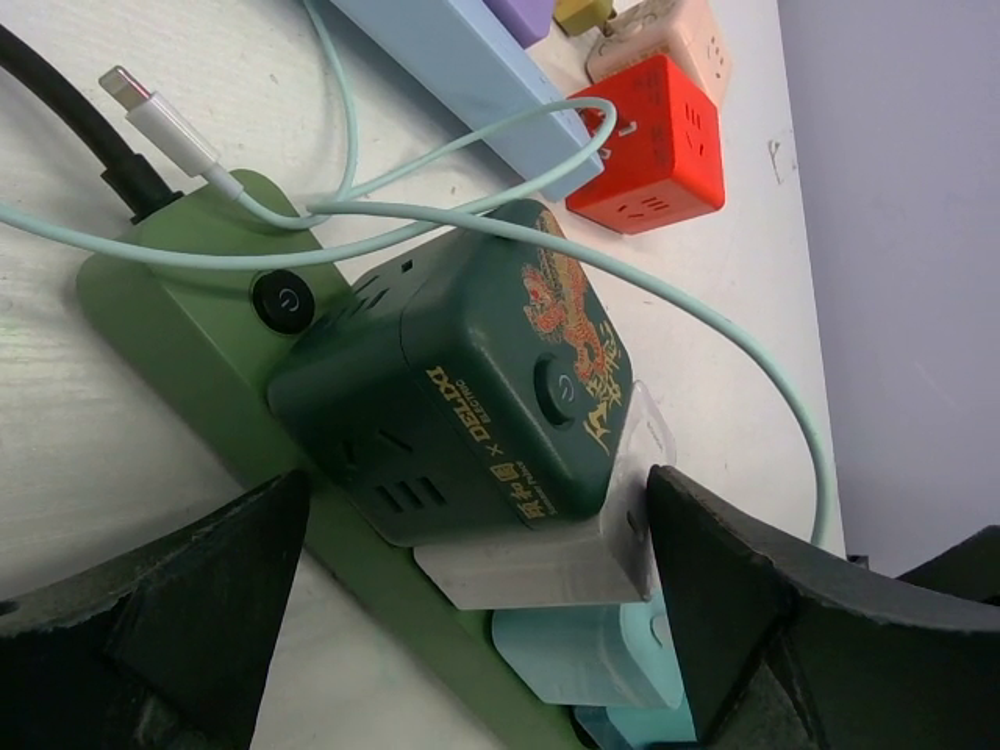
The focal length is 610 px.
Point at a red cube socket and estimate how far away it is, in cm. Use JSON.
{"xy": [661, 178], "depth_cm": 26.9}
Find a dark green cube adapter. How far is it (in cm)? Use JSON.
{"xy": [457, 394], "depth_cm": 10.8}
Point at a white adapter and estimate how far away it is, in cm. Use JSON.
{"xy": [682, 30], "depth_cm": 29.5}
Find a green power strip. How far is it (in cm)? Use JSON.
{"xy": [189, 332], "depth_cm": 12.6}
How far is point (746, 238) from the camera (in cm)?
50.2
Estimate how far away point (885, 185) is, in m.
0.658
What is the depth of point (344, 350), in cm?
11.7
